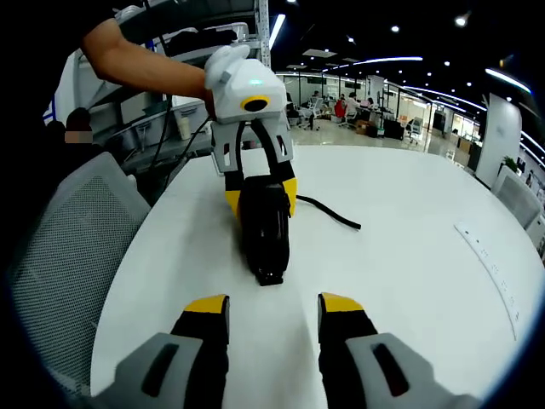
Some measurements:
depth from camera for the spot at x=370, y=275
0.171 meters
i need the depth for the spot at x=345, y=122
4.283 meters
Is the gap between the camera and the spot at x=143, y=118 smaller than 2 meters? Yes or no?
yes
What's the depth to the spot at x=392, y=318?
0.125 meters
